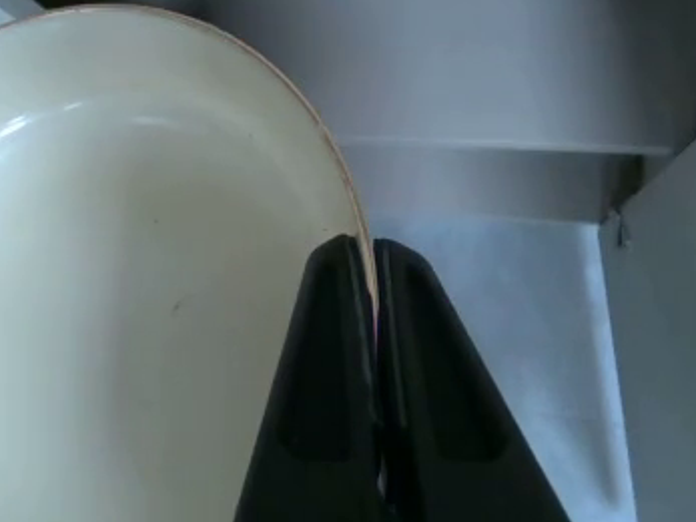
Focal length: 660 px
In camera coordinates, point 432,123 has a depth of 53.0cm.
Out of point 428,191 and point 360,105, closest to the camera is point 360,105.
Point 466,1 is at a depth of 54.2cm.
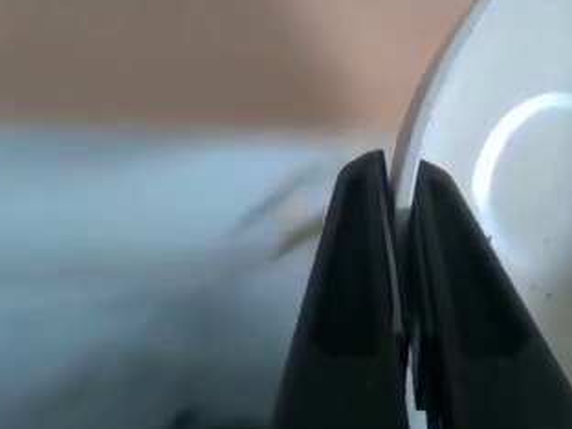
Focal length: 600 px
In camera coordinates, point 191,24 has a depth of 23.0cm.
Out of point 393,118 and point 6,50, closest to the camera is point 6,50.
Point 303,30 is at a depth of 25.2cm.
